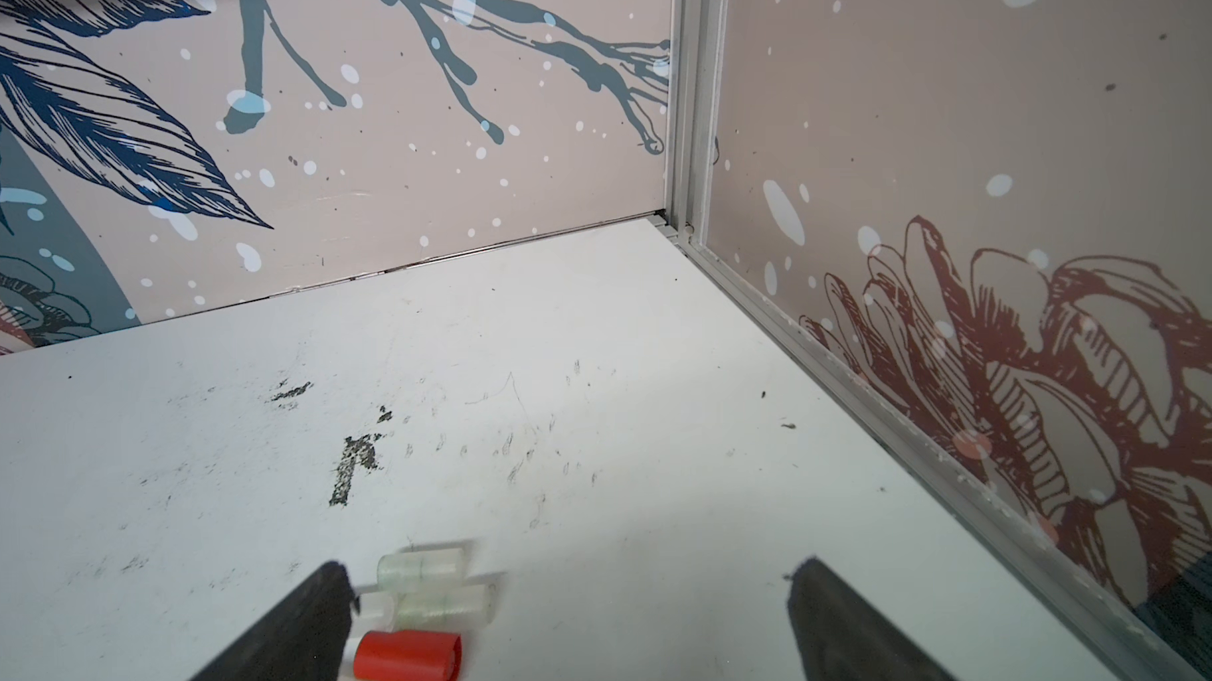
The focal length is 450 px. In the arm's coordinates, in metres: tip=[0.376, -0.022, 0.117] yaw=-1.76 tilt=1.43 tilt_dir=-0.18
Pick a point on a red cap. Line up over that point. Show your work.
Red cap: pixel (404, 657)
Where the gripper would land: below the image
Gap right in the image ≈ -0.068 m
Gap up in the image ≈ 0.025 m
Image right, in the arm's axes = (cos(yaw), sin(yaw)) = (cos(-1.76), sin(-1.76)) = (-0.188, -0.982)
Image up, in the arm's axes = (-sin(yaw), cos(yaw)) = (0.982, -0.188)
Move = gap right × image right + gap up × image up = -0.068 × (-0.188, -0.982) + 0.025 × (0.982, -0.188) = (0.037, 0.062) m
Target = tip + move = (0.376, -0.022) + (0.037, 0.062) = (0.413, 0.040) m
Length of the move = √(0.037² + 0.062²) = 0.072 m
Already lined up (within 0.02 m)? 0.072 ≥ 0.02, so no
